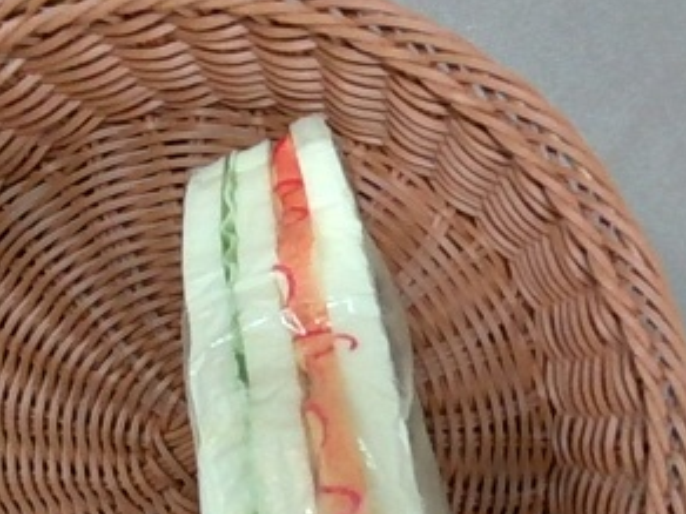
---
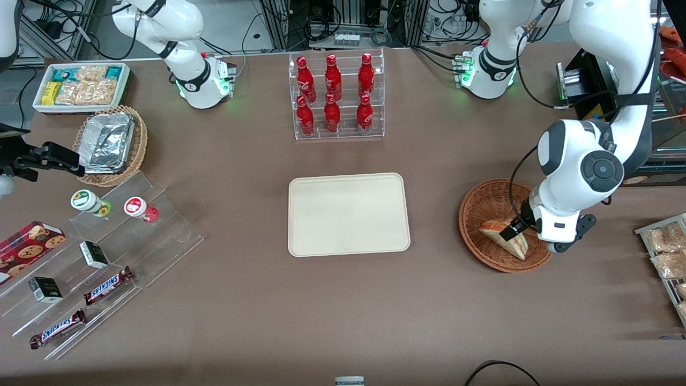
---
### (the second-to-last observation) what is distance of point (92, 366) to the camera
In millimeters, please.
309 millimeters

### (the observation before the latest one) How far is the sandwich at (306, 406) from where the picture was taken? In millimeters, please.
209 millimeters

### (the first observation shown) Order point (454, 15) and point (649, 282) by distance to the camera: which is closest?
point (649, 282)

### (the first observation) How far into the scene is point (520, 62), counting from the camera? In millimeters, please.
301 millimeters

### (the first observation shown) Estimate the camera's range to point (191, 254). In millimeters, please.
256 millimeters

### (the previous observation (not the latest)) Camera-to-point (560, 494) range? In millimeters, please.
293 millimeters

